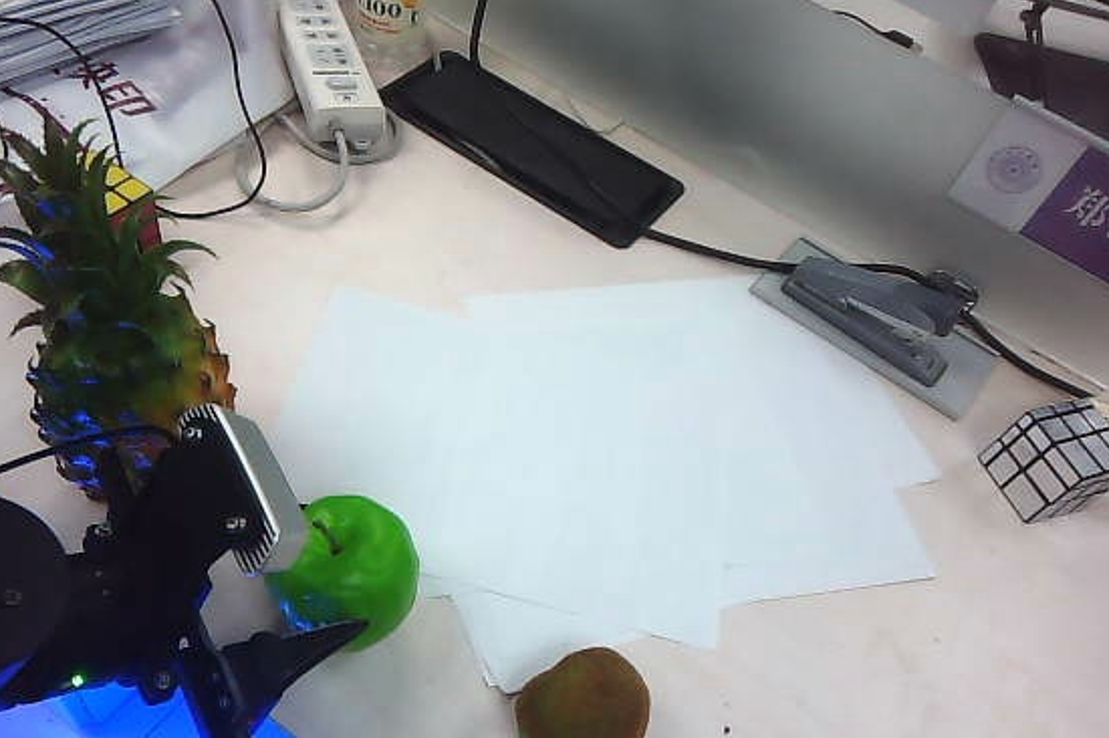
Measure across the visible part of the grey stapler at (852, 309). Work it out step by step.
True size ≈ 11.7 cm
Opposite edges: (783, 286), (933, 338)
Size in the image = √((933 − 783)² + (338 − 286)²) = 159 px
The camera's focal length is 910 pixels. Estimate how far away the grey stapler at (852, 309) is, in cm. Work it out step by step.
Depth = focal length × true size ÷ size in the image = 910 × 11.7 ÷ 159 = 67.0 cm
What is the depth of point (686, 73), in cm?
78.6
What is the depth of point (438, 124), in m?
0.790
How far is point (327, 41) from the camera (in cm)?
76.9
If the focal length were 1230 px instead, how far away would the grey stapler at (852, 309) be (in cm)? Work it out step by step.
Depth = focal length × true size ÷ size in the image = 1230 × 11.7 ÷ 159 = 90.5 cm
